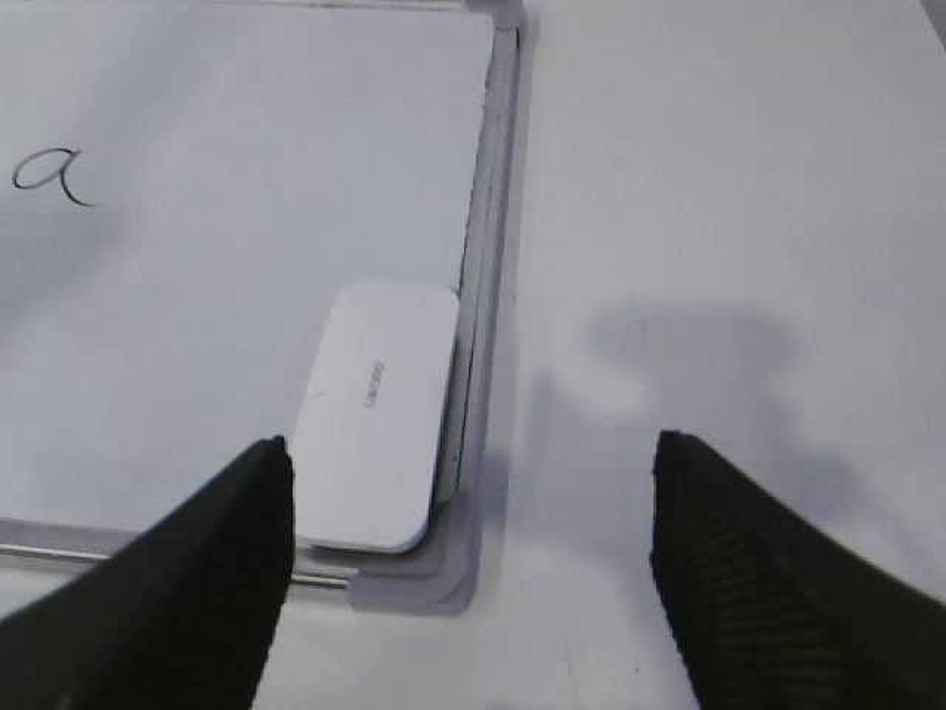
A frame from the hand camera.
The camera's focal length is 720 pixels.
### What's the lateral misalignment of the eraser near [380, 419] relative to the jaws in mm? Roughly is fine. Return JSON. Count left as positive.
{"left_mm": 35}

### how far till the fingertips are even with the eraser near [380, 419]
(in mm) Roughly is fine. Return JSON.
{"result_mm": 163}

